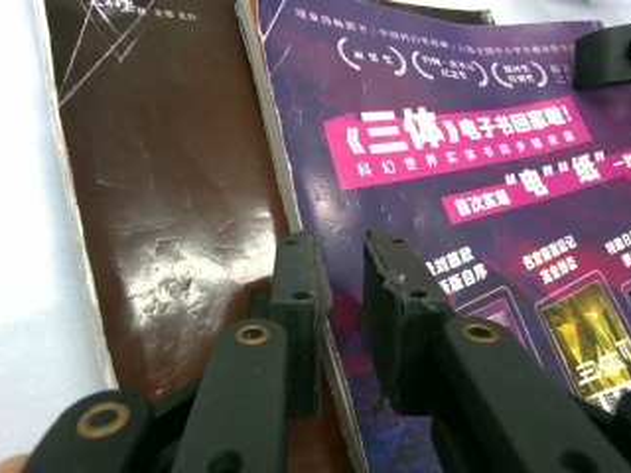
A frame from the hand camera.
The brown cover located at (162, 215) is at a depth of 10.8 cm.
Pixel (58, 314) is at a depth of 9.3 cm.
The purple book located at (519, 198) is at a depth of 15.5 cm.
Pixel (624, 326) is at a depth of 14.6 cm.
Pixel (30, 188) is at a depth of 10.2 cm.
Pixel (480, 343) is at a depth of 6.6 cm.
